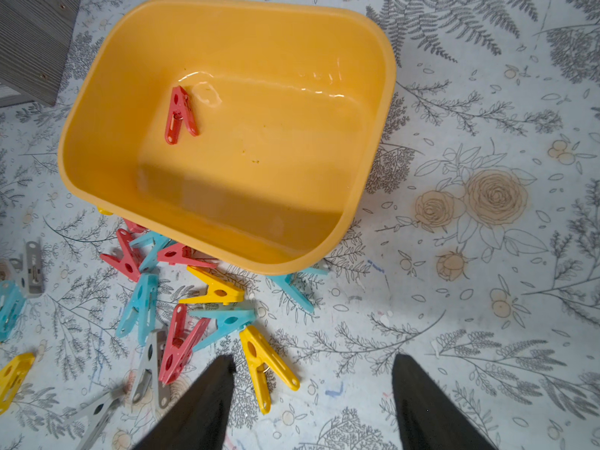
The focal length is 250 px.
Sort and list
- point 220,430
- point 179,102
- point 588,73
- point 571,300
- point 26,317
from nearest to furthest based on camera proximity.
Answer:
point 220,430 < point 571,300 < point 588,73 < point 179,102 < point 26,317

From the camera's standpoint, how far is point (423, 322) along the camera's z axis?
6.77 inches

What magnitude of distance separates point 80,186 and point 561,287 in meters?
0.348

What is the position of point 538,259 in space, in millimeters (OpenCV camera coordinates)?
(159, 21, 159)

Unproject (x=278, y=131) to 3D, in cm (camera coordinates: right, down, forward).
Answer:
(-1.9, -7.9, 23.2)

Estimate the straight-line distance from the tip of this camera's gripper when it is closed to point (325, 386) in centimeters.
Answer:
10.7

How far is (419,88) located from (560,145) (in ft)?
0.346

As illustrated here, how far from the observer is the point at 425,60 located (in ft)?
0.681

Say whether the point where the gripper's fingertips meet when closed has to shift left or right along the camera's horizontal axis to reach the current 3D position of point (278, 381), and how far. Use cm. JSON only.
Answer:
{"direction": "left", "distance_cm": 2.1}

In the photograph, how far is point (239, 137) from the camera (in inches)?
9.54

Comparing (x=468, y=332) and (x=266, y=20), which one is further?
(x=266, y=20)

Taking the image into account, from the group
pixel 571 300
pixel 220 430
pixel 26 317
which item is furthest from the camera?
pixel 26 317

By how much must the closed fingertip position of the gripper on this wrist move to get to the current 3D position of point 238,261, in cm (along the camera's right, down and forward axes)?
(-4.0, -3.1, 5.2)

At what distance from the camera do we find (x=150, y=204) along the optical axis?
0.816 ft

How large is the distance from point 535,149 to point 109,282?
379 millimetres

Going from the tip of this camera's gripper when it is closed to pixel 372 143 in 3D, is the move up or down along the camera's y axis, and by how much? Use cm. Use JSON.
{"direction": "up", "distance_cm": 9.3}

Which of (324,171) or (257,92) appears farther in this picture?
(257,92)

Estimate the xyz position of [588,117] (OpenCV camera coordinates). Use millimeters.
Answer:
(202, -70, 166)

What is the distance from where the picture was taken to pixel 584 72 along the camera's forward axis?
171 mm

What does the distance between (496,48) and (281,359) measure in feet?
0.931

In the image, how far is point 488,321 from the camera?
0.161 meters

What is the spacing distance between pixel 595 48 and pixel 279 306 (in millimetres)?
296

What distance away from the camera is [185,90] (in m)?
0.267

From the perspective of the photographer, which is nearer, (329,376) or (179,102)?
(329,376)

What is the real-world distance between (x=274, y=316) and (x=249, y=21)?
0.215 metres

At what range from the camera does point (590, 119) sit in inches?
6.50

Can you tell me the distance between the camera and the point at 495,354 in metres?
0.156
